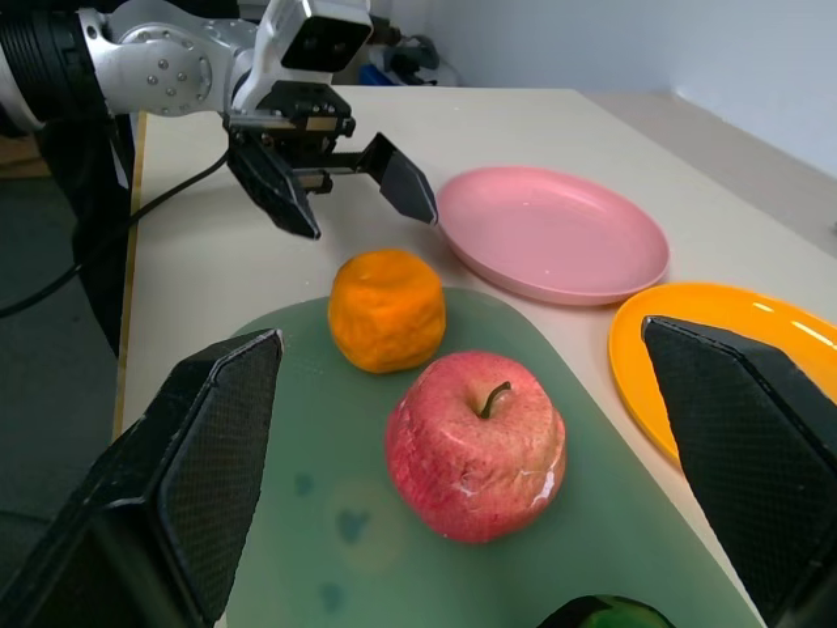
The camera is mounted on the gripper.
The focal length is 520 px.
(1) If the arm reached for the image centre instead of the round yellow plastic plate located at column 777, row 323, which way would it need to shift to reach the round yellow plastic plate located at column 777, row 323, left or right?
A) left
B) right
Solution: B
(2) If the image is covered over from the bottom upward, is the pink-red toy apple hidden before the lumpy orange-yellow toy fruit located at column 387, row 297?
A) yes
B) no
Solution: A
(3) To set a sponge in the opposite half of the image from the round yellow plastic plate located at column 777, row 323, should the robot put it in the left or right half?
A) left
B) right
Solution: A
